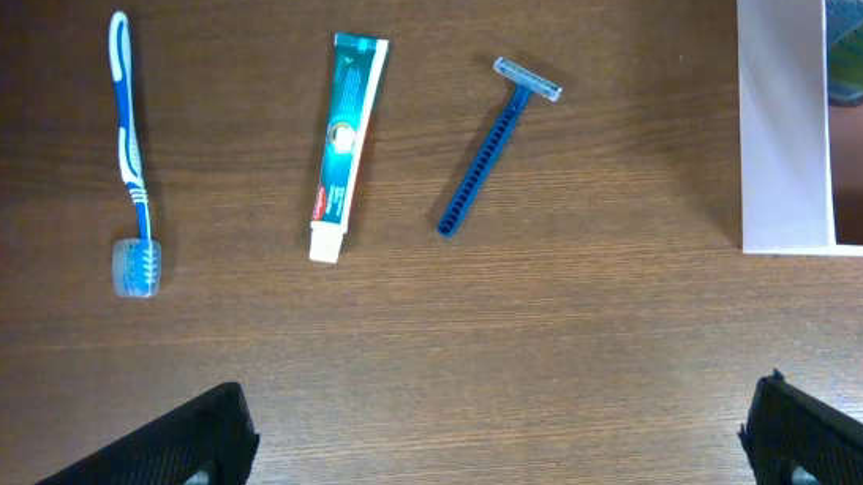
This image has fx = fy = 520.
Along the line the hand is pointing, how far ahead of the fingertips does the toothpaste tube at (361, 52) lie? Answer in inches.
10.7 inches

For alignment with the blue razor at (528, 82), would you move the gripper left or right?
right

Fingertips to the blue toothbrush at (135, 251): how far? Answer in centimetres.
31.8 centimetres

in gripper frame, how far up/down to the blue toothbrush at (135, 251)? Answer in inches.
3.2 inches down

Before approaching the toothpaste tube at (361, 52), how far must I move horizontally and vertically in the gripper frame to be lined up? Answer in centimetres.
9.0 centimetres to the left, 2.8 centimetres up

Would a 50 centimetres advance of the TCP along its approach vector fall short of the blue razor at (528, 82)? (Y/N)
N

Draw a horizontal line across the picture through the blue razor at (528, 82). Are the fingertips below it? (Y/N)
Y

